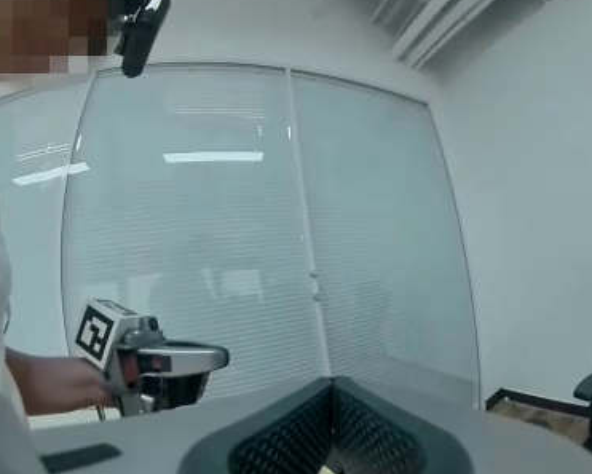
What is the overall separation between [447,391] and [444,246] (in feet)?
3.037

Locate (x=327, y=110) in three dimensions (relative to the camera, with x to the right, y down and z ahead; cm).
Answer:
(16.8, -74.3, 134.8)

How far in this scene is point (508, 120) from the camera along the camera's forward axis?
1.176 m

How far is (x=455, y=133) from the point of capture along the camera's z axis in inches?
62.79

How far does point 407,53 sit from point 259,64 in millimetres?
1199

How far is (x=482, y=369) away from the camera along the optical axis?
117.9cm

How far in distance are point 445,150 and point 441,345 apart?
4.472ft

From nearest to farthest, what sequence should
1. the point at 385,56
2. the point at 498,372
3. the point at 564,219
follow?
the point at 564,219
the point at 498,372
the point at 385,56

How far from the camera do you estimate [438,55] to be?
1.712m

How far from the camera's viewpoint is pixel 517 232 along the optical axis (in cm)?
113.0

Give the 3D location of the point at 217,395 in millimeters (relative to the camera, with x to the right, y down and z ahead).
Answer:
(-347, 640, 878)

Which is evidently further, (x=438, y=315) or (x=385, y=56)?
(x=385, y=56)

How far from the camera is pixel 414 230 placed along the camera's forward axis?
129.7cm

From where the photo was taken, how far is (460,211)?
142.7 cm

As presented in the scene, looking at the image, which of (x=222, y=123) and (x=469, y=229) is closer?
(x=222, y=123)

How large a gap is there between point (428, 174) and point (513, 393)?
5.526 feet

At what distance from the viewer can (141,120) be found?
42.84 inches

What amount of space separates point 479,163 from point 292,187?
4.461 ft

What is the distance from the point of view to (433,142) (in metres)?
1.523

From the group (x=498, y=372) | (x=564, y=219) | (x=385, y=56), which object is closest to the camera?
(x=564, y=219)

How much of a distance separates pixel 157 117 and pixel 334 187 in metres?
0.961

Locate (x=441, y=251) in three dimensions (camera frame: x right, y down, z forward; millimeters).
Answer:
(890, 75, 1316)

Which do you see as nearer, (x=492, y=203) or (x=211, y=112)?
(x=211, y=112)
